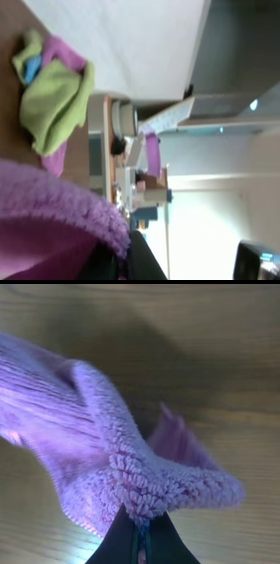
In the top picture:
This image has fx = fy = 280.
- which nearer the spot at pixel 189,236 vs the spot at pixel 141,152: the spot at pixel 141,152
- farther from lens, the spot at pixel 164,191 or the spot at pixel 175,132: the spot at pixel 175,132
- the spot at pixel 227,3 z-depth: 2.5 feet
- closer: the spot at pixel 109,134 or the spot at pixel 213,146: the spot at pixel 109,134
